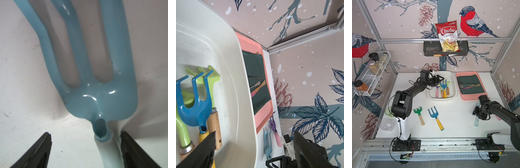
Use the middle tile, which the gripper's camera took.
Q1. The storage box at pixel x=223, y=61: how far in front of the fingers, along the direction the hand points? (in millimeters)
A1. 202

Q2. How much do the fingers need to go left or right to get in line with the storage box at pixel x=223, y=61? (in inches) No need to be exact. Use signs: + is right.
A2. -3

